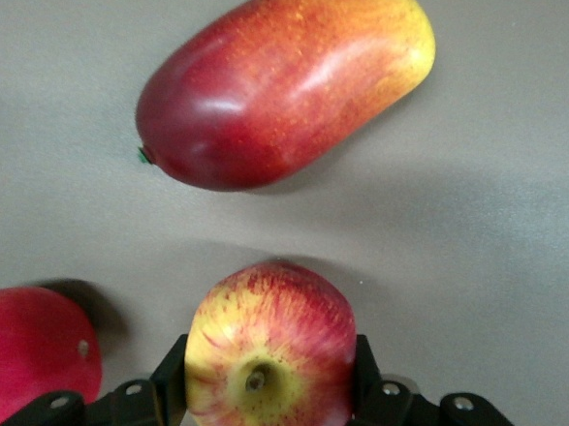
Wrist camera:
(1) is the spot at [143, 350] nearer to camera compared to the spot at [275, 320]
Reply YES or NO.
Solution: NO.
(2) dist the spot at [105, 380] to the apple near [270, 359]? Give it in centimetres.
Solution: Roughly 12.4cm.
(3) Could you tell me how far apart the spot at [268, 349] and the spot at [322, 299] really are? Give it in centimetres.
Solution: Roughly 2.6cm.
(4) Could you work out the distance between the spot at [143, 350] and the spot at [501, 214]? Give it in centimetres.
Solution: Roughly 19.6cm.
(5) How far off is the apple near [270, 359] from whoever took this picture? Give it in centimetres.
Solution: Roughly 12.6cm.
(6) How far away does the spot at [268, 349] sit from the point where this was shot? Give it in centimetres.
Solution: Roughly 12.5cm.
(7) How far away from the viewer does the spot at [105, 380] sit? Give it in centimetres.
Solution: Roughly 20.0cm.
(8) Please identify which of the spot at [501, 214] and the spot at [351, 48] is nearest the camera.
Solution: The spot at [351, 48].
